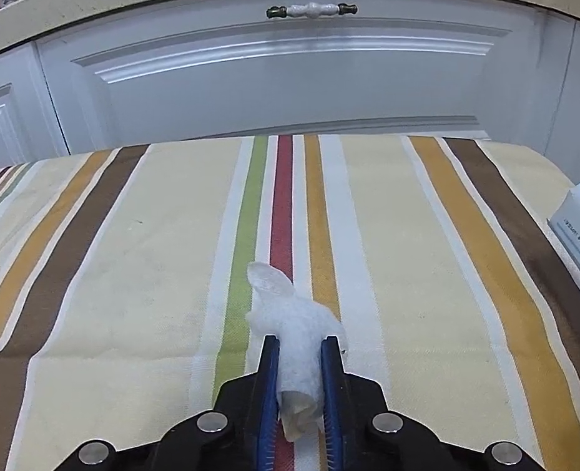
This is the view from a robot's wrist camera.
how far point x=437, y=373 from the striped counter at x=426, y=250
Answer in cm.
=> I'd say 7.6 cm.
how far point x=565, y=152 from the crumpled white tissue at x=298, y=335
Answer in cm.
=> I'd say 64.2 cm.
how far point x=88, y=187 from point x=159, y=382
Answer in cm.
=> I'd say 19.6 cm.
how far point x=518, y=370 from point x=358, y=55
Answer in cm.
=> I'd say 48.3 cm.
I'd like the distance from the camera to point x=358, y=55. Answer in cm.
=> I'd estimate 50.4 cm.
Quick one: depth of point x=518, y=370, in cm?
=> It's about 13.9 cm away.
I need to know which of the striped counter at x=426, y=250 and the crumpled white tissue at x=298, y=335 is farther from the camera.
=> That's the striped counter.
